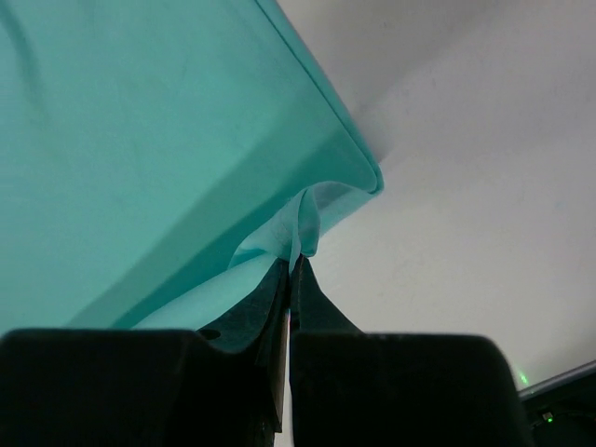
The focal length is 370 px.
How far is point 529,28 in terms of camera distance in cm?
17.4

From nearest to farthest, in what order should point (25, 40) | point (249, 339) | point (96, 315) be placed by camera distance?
point (249, 339), point (25, 40), point (96, 315)

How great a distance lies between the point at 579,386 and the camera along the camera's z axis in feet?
1.026

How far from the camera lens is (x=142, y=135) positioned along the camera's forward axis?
0.633ft

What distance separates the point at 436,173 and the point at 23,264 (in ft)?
0.885

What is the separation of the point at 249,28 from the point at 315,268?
0.477 ft

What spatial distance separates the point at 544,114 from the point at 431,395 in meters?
0.217

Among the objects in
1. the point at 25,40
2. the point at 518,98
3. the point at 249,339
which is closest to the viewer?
the point at 249,339

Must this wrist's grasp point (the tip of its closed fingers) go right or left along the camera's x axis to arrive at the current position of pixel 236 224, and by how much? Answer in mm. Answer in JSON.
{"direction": "left", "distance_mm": 37}

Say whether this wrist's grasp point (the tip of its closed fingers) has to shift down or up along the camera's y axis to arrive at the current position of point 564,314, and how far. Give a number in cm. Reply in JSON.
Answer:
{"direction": "down", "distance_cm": 5.2}

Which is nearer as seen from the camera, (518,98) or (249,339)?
(249,339)

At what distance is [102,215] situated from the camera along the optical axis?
22.1 cm

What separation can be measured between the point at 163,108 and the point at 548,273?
270 mm

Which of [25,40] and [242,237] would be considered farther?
[242,237]

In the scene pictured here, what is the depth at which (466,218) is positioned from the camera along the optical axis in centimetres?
22.8

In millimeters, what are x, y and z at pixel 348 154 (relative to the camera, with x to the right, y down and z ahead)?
(24, -37, 202)

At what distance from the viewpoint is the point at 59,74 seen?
0.177 meters

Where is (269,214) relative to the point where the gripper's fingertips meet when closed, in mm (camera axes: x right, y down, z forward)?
(-16, -23, 72)

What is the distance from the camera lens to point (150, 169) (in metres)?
0.204

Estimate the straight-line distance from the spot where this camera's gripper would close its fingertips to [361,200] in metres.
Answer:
0.085

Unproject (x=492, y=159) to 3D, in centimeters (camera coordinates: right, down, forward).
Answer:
(10.7, -3.6, 20.8)

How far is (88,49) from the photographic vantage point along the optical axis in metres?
0.171

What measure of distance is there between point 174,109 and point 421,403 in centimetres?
18.8

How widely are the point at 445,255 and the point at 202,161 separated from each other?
6.49 inches

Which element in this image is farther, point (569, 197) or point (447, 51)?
point (569, 197)

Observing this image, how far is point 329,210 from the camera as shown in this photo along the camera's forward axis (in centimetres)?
21.8

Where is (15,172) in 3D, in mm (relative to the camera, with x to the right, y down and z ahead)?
(-163, -27, 203)
